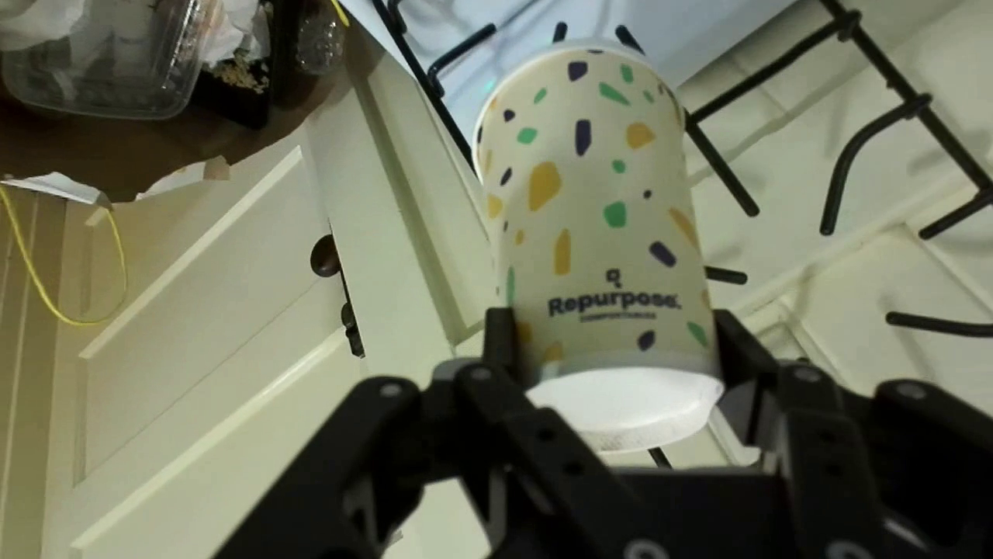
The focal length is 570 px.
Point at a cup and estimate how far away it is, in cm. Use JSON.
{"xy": [597, 210], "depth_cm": 16.0}
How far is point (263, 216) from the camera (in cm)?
101.1
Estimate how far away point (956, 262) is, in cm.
33.1
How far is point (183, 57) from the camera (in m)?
0.584
